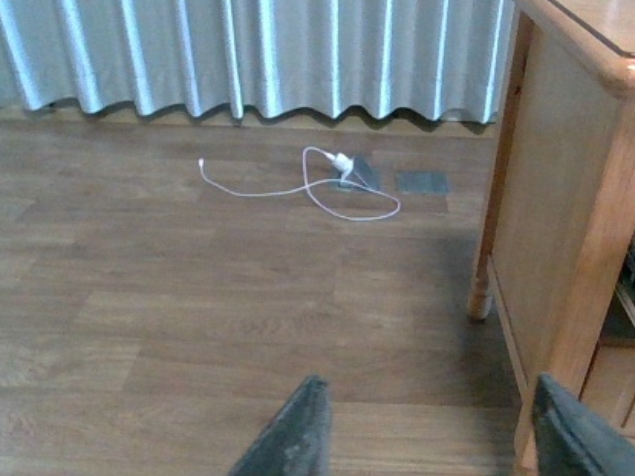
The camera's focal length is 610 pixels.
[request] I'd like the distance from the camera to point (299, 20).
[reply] about 67.1 inches
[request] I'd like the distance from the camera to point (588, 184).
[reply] about 18.4 inches
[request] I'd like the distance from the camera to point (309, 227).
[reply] about 51.1 inches
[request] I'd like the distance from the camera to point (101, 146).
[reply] about 67.0 inches
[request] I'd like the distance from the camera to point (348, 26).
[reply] about 67.1 inches
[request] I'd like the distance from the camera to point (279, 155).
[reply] about 64.8 inches
